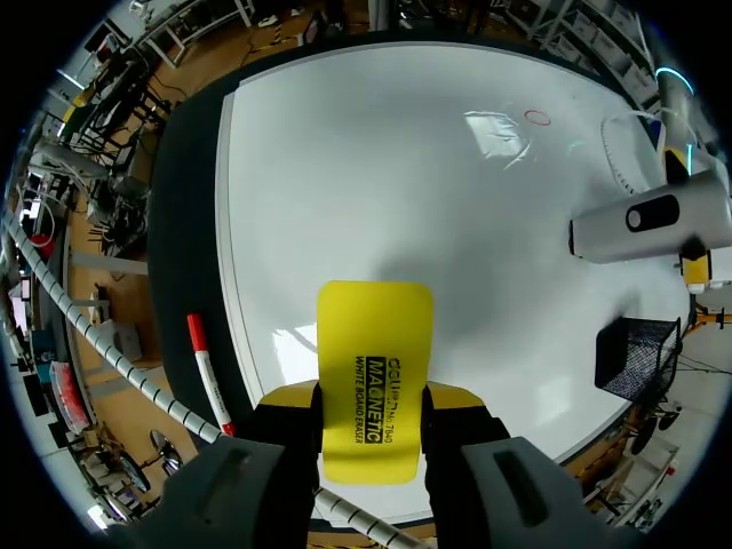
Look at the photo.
The range from the camera to the surface at column 429, row 84 is 0.20m.
The range from the camera to the surface at column 289, row 357 is 0.19m.
The range from the camera to the surface at column 293, row 229 is 0.19m.
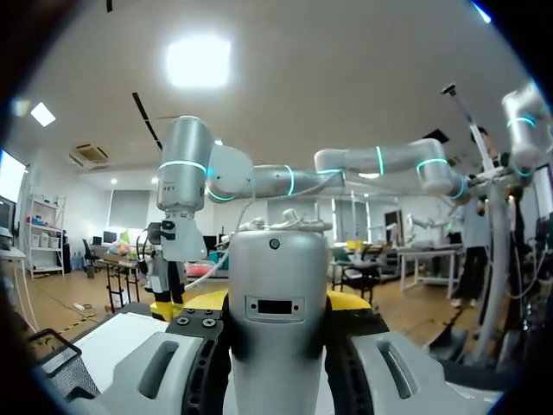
The range from the camera to the surface at column 365, row 226 is 4.69m.
The range from the camera to the surface at column 150, row 116 is 1.80m.
The range from the camera to the surface at column 365, row 229 is 4.67m.
